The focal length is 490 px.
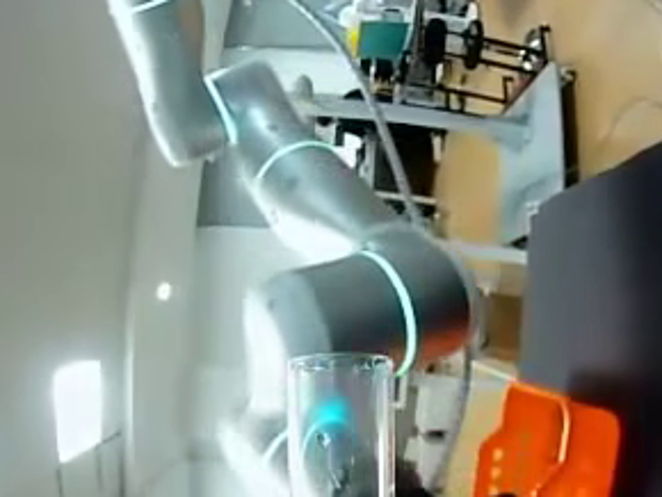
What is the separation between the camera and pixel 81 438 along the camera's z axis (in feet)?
8.872

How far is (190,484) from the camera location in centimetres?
488.0

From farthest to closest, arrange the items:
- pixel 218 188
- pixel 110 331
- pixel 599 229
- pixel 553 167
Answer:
1. pixel 218 188
2. pixel 110 331
3. pixel 553 167
4. pixel 599 229

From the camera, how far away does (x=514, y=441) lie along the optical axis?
0.461m

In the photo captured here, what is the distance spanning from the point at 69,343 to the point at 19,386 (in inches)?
24.24

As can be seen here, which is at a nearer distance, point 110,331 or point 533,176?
point 533,176

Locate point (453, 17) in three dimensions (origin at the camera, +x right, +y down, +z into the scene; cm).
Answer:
(96.9, -201.4, 367.5)

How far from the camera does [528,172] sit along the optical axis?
89.05 inches

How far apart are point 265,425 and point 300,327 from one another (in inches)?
4.07

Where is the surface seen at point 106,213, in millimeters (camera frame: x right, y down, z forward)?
(-1625, -340, 3306)

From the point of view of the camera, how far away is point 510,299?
7.147ft

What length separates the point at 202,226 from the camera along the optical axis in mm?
5384

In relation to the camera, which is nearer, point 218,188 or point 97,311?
point 97,311

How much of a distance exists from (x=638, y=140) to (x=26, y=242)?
9.360ft

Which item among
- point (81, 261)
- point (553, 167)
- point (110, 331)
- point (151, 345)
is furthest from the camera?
point (151, 345)

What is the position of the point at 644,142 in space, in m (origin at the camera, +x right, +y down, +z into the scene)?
(1.073, -0.451, 1.434)

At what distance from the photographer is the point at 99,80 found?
296.7 centimetres

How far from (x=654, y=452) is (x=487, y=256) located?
5.021 feet

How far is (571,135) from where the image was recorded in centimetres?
200.5

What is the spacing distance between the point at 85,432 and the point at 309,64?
4798mm

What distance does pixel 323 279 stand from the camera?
324 millimetres

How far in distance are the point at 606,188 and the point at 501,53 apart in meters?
2.552

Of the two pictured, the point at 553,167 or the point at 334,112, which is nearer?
the point at 553,167
